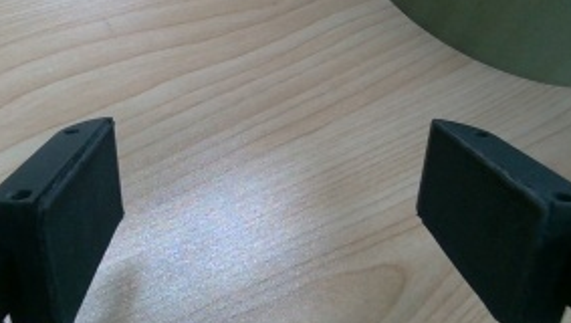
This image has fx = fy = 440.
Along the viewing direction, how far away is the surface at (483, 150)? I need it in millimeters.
Approximately 93 millimeters.
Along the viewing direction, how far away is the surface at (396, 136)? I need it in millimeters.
Approximately 170 millimeters.
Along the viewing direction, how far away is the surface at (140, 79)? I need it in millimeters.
Approximately 159 millimeters.
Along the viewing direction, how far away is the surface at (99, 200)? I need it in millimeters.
Approximately 90 millimeters.
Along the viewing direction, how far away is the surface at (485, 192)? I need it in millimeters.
Approximately 89 millimeters.
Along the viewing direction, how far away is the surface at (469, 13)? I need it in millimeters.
Approximately 193 millimeters.
